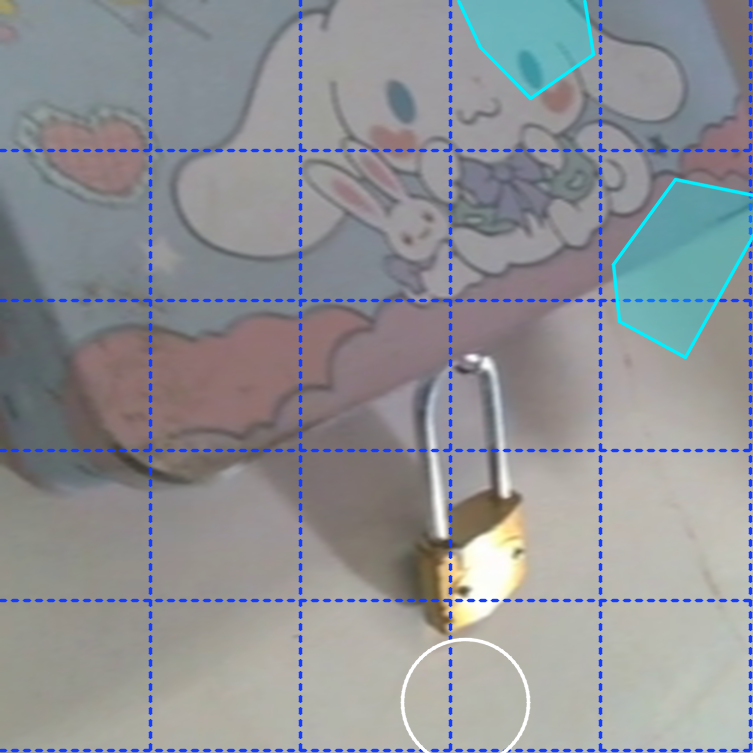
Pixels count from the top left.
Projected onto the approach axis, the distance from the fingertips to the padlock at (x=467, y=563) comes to 9.8 centimeters.
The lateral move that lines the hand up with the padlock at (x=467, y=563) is 0.8 centimeters right.
